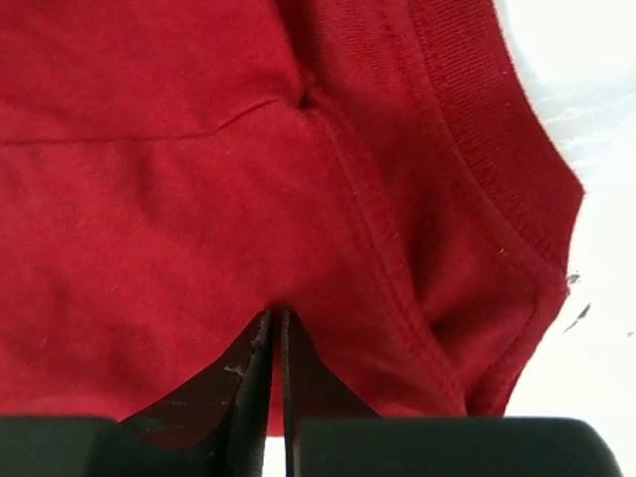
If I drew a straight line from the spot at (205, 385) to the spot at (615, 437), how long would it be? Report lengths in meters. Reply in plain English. Straight-line distance, the spot at (205, 385) to the spot at (615, 437): 0.126 m.
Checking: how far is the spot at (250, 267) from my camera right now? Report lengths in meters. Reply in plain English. The spot at (250, 267) lies at roughly 0.142 m from the camera.
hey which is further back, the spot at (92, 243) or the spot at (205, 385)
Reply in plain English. Of the spot at (92, 243) and the spot at (205, 385), the more remote from the camera is the spot at (92, 243).
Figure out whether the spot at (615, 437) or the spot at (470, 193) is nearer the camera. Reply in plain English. Between the spot at (470, 193) and the spot at (615, 437), the lens is nearest to the spot at (470, 193).
